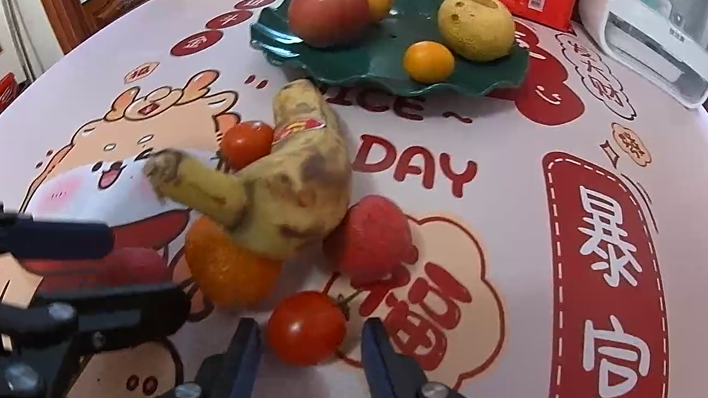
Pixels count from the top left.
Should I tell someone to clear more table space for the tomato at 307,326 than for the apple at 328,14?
no
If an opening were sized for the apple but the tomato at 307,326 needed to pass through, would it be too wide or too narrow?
too wide
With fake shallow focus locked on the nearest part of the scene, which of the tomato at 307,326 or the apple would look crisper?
the tomato
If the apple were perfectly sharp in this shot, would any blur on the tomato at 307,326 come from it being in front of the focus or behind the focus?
in front of the focus
